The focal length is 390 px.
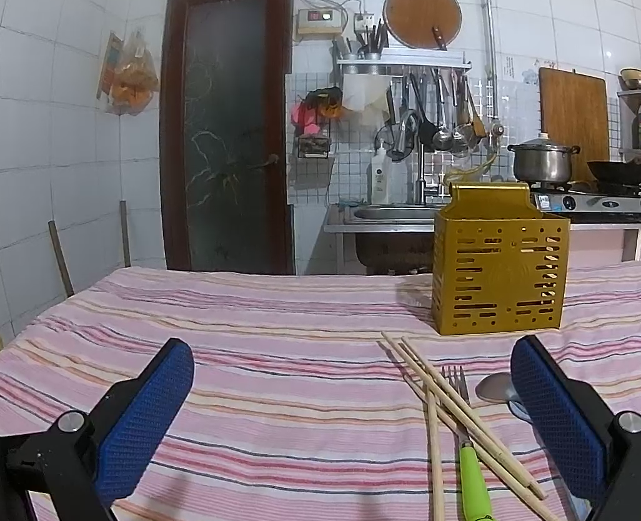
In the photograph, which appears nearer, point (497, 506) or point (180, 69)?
point (497, 506)

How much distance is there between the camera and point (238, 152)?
1728 mm

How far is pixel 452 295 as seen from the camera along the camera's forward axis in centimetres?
40.1

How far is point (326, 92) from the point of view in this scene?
1515mm

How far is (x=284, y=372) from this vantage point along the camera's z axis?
34.3cm

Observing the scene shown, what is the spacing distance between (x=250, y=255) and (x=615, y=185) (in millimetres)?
1705

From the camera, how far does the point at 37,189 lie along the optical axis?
1.157m

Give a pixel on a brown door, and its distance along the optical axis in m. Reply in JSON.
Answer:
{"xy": [225, 124], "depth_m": 1.700}

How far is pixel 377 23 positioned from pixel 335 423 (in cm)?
173.0

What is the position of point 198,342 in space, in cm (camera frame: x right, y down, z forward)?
(-13.0, 8.8, 39.2)

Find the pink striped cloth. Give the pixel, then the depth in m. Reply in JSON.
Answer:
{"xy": [257, 373], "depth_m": 0.340}

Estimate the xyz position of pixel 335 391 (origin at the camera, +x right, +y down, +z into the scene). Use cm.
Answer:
(1.1, 11.1, 31.3)

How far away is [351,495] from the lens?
0.651 ft

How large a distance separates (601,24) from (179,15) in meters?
2.271

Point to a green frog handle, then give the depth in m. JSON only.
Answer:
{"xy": [475, 486], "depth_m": 0.184}

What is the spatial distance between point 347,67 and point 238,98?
0.529m

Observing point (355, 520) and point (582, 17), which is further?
point (582, 17)

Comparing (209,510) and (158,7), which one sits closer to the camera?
(209,510)

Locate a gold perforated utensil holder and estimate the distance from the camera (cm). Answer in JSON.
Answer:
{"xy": [500, 273], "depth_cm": 38.7}

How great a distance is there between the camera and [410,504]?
7.34 inches

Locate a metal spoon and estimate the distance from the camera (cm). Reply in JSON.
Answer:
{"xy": [497, 387], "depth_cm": 28.9}

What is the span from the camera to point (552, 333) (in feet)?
1.220
